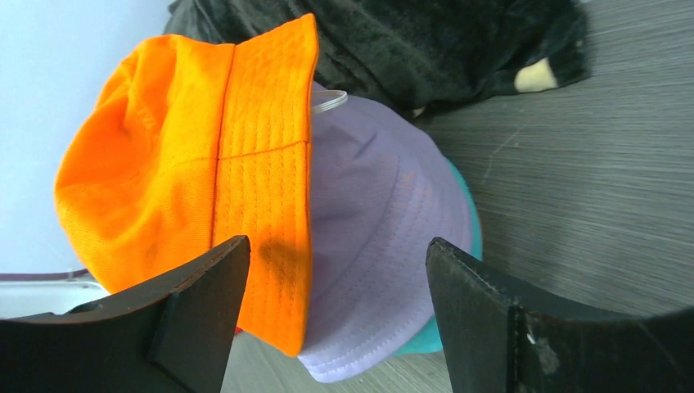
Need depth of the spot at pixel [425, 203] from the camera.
8 inches

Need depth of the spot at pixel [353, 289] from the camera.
8 inches

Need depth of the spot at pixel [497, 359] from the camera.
3 inches

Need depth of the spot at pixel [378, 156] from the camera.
8 inches

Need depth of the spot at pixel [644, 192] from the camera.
9 inches

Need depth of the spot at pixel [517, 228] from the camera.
11 inches

